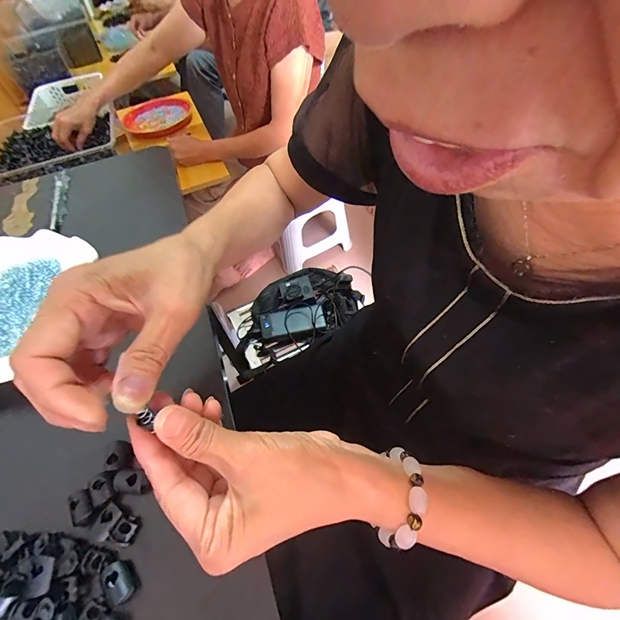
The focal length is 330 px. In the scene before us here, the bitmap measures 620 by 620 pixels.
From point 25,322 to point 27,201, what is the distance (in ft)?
0.739

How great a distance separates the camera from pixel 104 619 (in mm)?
185

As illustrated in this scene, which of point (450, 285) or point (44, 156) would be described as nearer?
point (450, 285)

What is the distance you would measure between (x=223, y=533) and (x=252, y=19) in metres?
0.863

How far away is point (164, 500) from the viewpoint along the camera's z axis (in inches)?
6.62

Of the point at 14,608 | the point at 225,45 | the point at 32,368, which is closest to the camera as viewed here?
the point at 32,368

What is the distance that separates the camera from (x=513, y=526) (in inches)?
8.40

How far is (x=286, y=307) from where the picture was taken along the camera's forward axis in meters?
0.774

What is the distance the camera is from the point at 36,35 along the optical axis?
3.995ft

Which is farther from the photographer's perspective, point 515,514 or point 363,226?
point 363,226

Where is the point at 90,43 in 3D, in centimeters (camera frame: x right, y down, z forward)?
(-85.0, -103.3, 127.6)

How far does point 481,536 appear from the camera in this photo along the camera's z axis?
20.6 cm

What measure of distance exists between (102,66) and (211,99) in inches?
17.64

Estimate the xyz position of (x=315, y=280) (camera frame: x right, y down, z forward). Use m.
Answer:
(0.015, -0.075, 0.825)

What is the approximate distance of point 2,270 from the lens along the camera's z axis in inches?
13.60

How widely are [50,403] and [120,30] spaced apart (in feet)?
6.459

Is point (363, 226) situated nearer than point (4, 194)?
No

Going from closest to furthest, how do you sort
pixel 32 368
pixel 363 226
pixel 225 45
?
pixel 32 368, pixel 225 45, pixel 363 226

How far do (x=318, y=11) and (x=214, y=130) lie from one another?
972 mm

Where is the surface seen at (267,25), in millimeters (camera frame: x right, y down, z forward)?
(-84, -560, 647)

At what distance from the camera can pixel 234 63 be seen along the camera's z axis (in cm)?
77.6

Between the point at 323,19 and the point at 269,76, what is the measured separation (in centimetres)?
14.8

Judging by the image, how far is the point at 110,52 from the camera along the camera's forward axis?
1419mm
